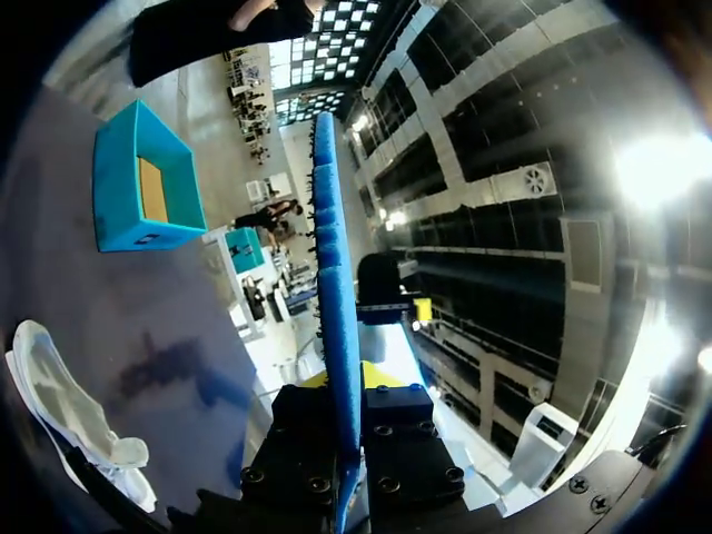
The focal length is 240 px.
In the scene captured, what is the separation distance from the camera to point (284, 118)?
744.0 centimetres

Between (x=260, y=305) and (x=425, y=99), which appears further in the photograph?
(x=425, y=99)

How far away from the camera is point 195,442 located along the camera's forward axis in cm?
33.4

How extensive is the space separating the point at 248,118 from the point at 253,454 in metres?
9.529

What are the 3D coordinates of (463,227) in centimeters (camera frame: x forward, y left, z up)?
(579.9, -295.8, 122.1)

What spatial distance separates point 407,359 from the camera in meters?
2.041

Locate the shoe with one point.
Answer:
(68, 412)

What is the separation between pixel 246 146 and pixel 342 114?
4105mm

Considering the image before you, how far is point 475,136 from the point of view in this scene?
4379mm

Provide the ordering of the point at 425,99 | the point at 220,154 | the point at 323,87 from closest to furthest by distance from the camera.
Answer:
1. the point at 220,154
2. the point at 425,99
3. the point at 323,87

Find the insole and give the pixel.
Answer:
(334, 268)

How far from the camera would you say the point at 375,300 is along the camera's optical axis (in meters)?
0.346

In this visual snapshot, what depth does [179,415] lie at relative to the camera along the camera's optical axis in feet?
1.112

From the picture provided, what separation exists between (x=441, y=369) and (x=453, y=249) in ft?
13.578

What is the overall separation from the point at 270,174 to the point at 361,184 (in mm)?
3376

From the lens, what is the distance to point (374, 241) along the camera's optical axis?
28.553 feet

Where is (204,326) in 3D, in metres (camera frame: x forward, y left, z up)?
(0.659, 0.501, -0.180)

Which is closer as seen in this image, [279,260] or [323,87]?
[279,260]

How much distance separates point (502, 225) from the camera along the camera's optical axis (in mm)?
4675
